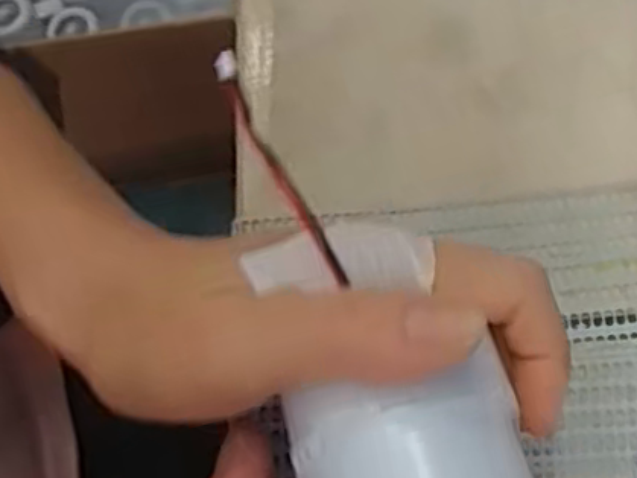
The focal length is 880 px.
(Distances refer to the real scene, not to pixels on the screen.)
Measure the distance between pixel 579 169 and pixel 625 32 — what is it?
57mm

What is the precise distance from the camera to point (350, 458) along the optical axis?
196 mm

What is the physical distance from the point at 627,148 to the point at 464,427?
158 mm

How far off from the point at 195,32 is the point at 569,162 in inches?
21.80

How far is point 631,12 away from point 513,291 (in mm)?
161

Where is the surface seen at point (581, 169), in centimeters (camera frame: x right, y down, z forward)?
(9.4, -2.5, 30.9)

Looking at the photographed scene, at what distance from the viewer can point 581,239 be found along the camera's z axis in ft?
0.99

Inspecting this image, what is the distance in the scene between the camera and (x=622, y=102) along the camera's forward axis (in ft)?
1.02

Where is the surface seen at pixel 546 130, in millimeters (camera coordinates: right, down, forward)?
(83, -40, 316)

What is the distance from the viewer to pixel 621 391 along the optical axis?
28.4 cm

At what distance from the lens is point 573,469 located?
0.28 m

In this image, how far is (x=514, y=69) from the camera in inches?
12.76

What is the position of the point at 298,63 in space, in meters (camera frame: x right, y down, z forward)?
(-0.006, -0.065, 0.340)

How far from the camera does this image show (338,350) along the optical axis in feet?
0.61

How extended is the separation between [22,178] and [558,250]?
0.550 feet

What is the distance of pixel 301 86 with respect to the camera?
0.34 meters

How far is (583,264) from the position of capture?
30.0 centimetres
